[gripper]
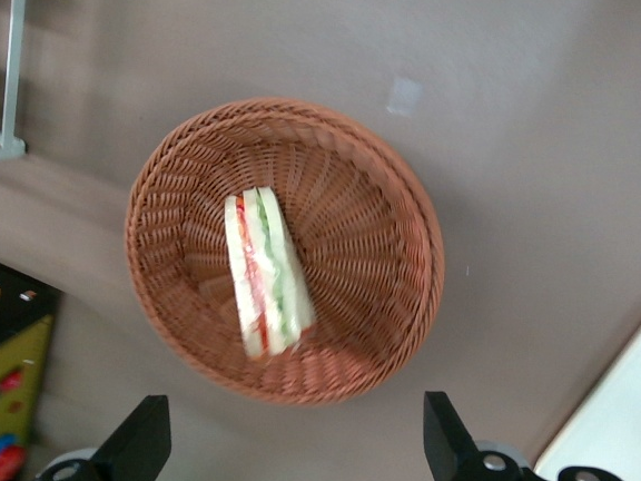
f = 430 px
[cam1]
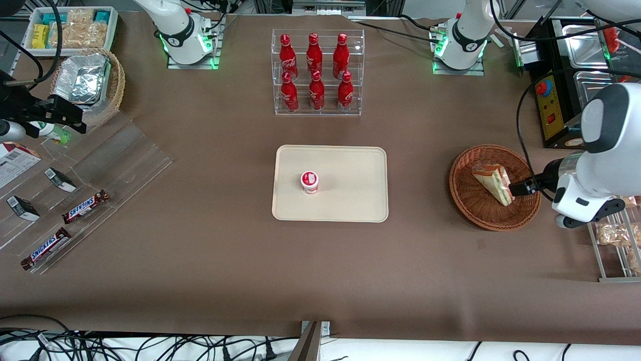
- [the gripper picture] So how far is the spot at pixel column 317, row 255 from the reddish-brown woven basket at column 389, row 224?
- They're about 7.5cm apart.
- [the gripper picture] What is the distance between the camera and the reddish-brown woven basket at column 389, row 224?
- Depth: 40.4cm.
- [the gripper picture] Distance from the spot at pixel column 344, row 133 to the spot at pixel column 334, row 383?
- Just about 23.9cm.
